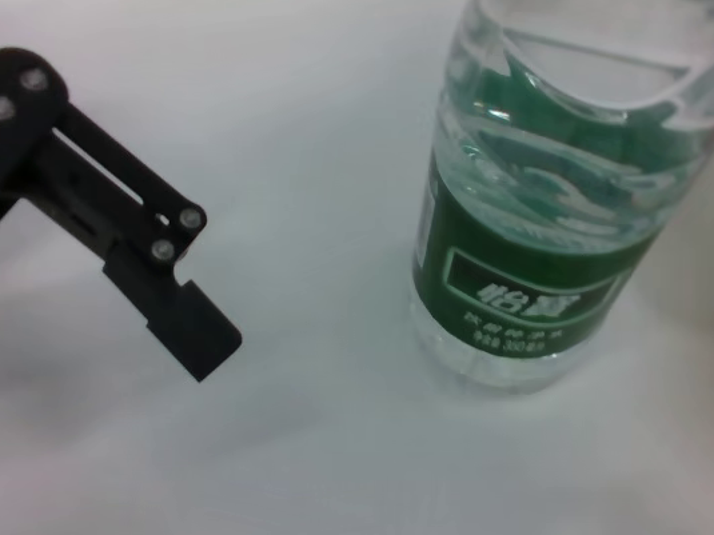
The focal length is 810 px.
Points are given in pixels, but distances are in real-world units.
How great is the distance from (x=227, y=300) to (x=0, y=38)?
0.485 feet

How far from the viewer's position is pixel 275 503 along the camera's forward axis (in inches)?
8.87

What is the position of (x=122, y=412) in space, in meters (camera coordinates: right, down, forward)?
(-0.068, 0.043, 0.238)

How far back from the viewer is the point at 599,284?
0.619 ft

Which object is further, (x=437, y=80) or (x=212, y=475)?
(x=437, y=80)

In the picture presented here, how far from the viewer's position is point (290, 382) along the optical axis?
0.24 meters

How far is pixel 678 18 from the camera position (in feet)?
0.44

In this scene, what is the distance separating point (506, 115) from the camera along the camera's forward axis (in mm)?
155

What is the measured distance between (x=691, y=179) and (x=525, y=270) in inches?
1.57

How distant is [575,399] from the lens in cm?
24.5

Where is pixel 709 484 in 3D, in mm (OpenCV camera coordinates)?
(102, 63, 232)

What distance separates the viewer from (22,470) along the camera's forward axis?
0.751ft

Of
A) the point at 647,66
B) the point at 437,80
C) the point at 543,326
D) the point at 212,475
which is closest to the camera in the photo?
the point at 647,66

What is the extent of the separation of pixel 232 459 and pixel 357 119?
136 millimetres

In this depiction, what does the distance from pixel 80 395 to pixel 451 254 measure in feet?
0.40

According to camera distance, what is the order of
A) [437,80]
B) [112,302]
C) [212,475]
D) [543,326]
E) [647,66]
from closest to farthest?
1. [647,66]
2. [543,326]
3. [212,475]
4. [112,302]
5. [437,80]

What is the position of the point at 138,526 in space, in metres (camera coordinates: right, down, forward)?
(-0.059, 0.070, 0.221)

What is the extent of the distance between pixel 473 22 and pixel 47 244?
0.561 ft

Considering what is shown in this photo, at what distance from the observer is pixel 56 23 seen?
1.060 feet

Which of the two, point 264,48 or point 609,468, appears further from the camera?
point 264,48

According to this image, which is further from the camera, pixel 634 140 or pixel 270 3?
pixel 270 3

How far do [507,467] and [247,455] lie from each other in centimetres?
7.5

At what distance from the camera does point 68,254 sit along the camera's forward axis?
26.7 cm
